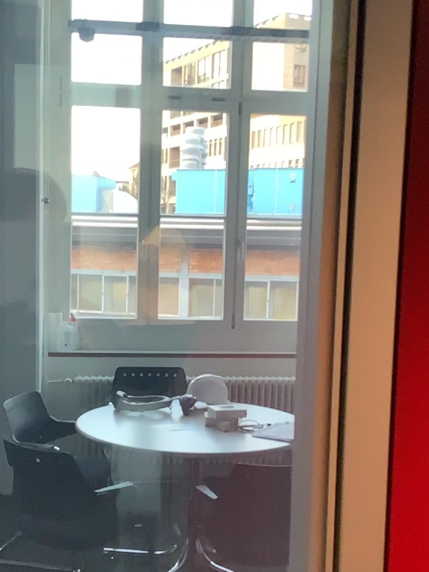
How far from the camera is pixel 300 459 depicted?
919mm

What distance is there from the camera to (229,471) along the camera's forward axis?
3.22m

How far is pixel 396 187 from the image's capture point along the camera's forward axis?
35.0 inches

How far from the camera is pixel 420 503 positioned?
0.92 metres

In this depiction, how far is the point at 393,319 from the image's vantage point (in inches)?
35.4

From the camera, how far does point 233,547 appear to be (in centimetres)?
350

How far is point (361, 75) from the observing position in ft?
2.85

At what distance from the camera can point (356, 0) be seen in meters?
0.87
